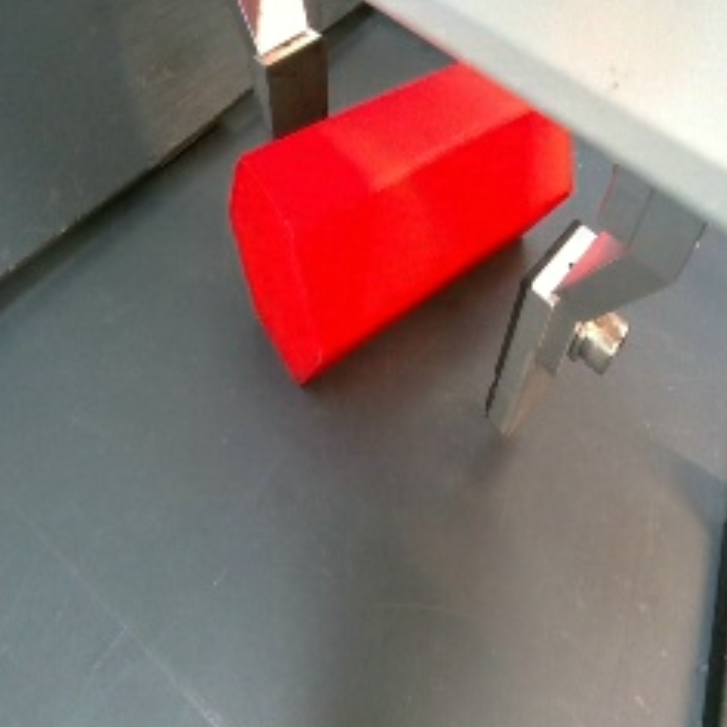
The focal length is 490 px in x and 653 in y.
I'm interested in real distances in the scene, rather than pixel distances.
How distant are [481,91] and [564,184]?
3.5cm

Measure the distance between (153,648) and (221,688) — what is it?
0.017m

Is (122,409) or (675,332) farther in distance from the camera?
(675,332)

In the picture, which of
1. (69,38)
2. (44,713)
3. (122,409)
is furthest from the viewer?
(69,38)

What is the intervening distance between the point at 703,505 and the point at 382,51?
0.689ft

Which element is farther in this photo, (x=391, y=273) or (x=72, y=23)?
(x=72, y=23)

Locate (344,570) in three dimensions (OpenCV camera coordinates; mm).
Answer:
(-5, 38, 118)

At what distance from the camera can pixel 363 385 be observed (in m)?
0.147

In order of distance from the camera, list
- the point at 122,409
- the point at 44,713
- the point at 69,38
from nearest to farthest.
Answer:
the point at 44,713
the point at 122,409
the point at 69,38

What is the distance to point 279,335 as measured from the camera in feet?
0.456

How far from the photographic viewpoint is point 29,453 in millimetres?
128

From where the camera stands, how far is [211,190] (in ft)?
0.617

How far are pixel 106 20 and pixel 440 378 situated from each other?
15.0cm

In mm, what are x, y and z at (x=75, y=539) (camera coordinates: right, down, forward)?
(-71, 33, 118)

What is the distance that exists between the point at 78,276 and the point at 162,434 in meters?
0.060

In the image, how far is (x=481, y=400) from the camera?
0.481ft

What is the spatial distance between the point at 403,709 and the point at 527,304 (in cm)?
7.3

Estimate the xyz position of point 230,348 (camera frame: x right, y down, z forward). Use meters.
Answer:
(-0.041, -0.004, 0.150)

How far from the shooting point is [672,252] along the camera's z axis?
0.286 feet

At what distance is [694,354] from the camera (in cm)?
16.2

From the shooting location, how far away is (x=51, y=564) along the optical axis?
0.375 feet

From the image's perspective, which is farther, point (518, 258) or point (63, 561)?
point (518, 258)

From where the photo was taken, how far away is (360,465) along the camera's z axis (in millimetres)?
133
